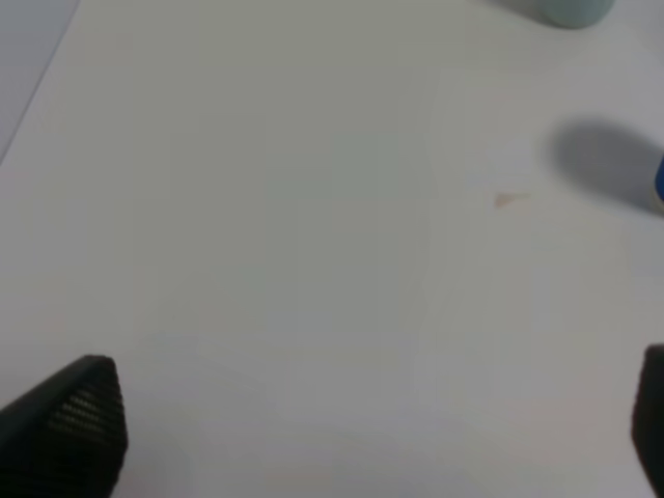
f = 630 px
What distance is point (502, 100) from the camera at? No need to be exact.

about 0.48m

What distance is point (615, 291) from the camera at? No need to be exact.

about 0.38m

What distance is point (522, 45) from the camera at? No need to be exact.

about 0.52m

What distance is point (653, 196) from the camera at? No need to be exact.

about 0.42m

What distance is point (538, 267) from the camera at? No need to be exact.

about 0.39m

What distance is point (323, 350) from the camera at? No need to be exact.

about 0.36m

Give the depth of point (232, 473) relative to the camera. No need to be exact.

about 0.32m

